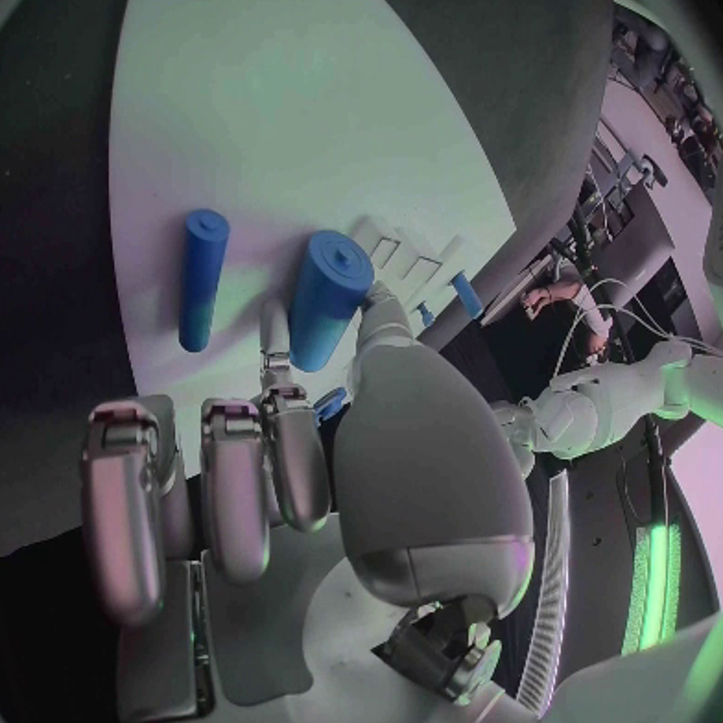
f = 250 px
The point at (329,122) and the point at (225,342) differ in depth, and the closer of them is the point at (329,122).
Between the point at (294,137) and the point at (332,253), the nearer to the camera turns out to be the point at (294,137).
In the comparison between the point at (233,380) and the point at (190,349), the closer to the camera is the point at (190,349).
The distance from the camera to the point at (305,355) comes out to 13.4 centimeters.
